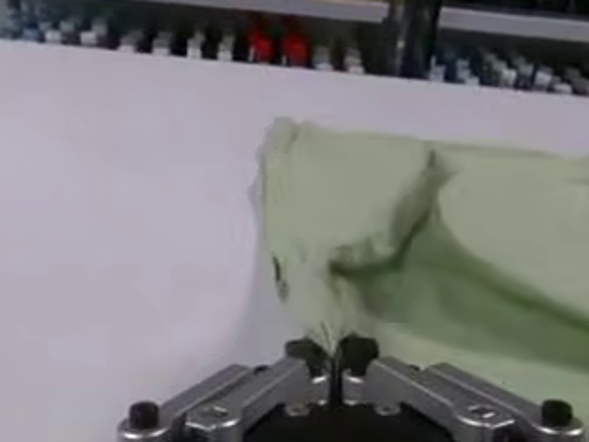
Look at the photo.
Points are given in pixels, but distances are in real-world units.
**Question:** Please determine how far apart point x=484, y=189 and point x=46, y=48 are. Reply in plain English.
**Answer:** From point x=484, y=189 to point x=46, y=48 it is 45.4 cm.

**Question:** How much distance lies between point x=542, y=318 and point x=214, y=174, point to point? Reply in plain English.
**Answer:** In the real scene, point x=542, y=318 and point x=214, y=174 are separated by 23.6 cm, point to point.

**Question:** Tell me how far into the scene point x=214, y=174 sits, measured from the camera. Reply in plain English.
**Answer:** Along the camera's viewing axis, point x=214, y=174 is 44.5 cm out.

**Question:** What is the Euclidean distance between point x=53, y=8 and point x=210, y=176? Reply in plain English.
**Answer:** The segment joining point x=53, y=8 and point x=210, y=176 has a length of 129.3 cm.

